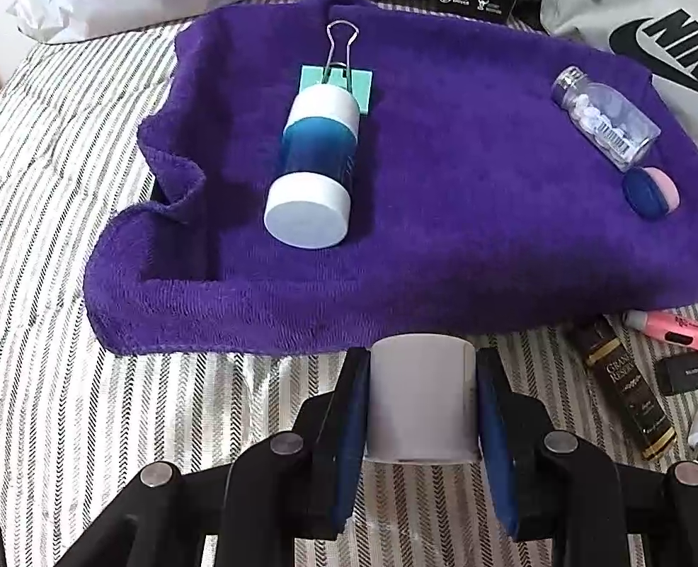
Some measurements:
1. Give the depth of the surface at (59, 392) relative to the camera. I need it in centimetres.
15.5 cm
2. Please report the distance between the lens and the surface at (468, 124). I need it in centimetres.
24.6 cm
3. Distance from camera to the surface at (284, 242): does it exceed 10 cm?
yes
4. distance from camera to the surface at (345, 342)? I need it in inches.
6.6 in
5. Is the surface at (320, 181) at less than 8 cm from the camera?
no
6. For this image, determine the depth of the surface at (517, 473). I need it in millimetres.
71 mm
